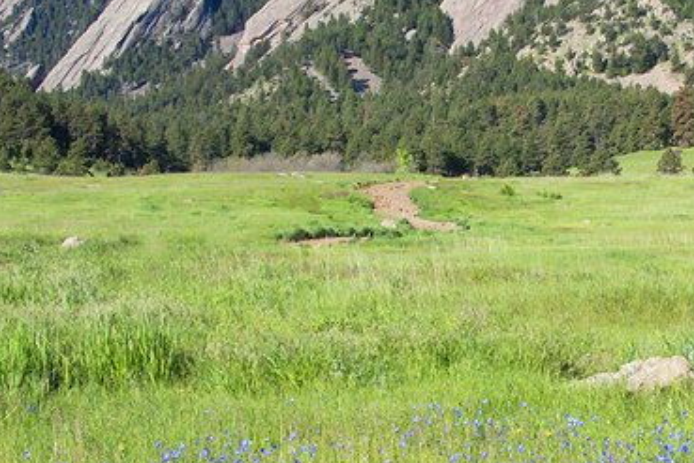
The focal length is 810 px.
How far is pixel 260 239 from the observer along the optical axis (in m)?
35.1

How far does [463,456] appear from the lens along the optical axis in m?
6.02

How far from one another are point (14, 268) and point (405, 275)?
33.5 ft

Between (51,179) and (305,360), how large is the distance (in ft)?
250

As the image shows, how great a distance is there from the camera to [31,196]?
5886cm

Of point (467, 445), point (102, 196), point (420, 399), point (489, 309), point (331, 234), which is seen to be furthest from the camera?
point (102, 196)

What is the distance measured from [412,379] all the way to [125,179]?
7304 cm

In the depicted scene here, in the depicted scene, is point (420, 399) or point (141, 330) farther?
point (141, 330)

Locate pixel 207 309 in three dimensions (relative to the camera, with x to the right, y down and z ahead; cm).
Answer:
(-254, 145, 1540)

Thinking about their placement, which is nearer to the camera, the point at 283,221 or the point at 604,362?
the point at 604,362

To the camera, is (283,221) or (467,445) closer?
(467,445)

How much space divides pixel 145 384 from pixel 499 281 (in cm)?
1185

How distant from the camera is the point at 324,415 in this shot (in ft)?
25.4

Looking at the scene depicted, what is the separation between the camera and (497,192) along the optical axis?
67.0 metres

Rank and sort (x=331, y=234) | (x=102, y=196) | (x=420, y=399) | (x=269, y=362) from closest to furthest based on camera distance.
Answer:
1. (x=420, y=399)
2. (x=269, y=362)
3. (x=331, y=234)
4. (x=102, y=196)

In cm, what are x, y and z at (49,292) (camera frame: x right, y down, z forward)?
(-583, 122, 1683)

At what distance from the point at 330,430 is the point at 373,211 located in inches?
1874

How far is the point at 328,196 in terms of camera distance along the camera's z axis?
60533 millimetres

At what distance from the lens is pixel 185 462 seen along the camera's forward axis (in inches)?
242

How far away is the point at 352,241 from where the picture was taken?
35521 mm

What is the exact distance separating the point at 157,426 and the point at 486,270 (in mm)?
15534

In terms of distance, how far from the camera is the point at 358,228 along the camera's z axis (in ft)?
135

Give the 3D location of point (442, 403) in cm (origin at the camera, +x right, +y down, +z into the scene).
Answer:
(98, 174, 814)
